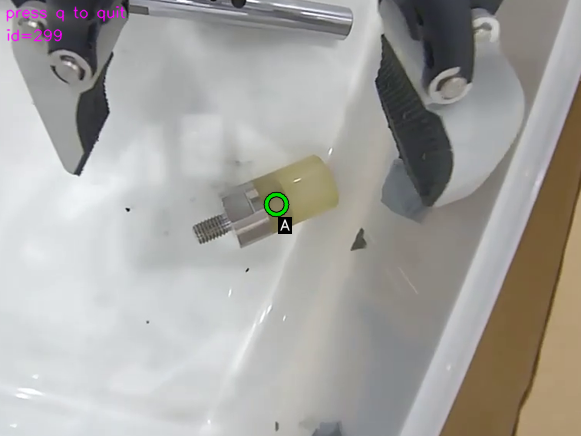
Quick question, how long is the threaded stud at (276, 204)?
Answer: 6.4cm
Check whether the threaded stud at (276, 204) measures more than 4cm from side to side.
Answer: No
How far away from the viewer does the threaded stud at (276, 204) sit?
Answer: 15.4cm
